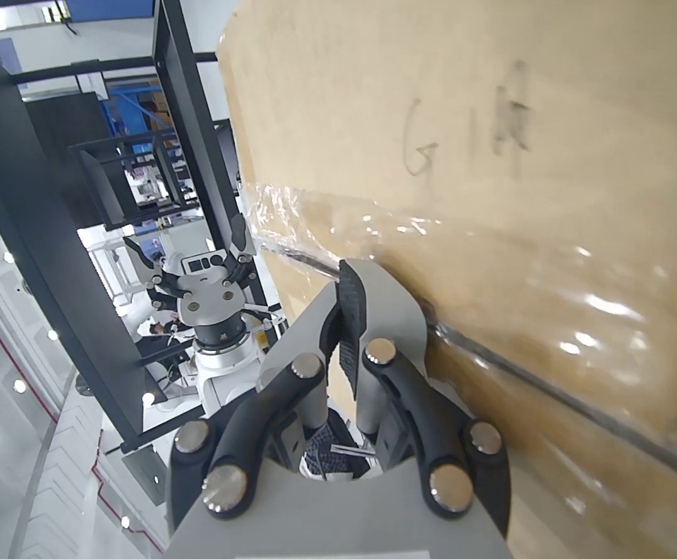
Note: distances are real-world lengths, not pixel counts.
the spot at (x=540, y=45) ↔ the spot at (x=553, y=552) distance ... 118 mm
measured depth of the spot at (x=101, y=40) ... 2794 mm
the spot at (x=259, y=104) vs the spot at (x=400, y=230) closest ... the spot at (x=400, y=230)
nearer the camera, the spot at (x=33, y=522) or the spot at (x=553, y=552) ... the spot at (x=553, y=552)
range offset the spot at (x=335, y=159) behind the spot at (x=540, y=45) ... 63 mm
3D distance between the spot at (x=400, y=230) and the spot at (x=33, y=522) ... 4737 mm
